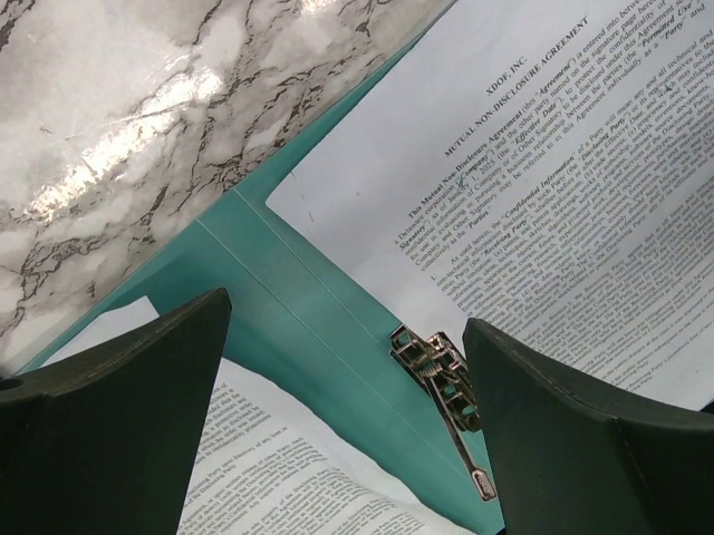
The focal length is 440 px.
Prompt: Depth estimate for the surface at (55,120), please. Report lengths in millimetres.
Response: 159 mm

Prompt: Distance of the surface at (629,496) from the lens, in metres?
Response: 0.061 m

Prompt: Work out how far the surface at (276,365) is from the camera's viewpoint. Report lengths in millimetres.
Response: 220 mm

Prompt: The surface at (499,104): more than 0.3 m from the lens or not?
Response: no

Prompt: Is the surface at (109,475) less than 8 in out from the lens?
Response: yes

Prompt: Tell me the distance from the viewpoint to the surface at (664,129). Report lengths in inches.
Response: 8.0 in

